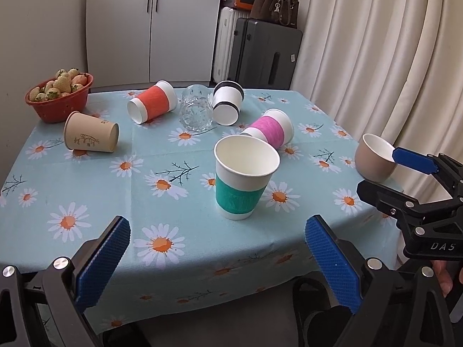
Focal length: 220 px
[INFO] 3D dist the black-banded white cup @ (227, 102) to the pink-sleeved cup @ (271, 130): 12.5 centimetres
[INFO] viewer distance to the tan cup @ (91, 137): 31.7 centimetres
[INFO] length estimate for the orange-sleeved cup @ (153, 101): 10.9 centimetres
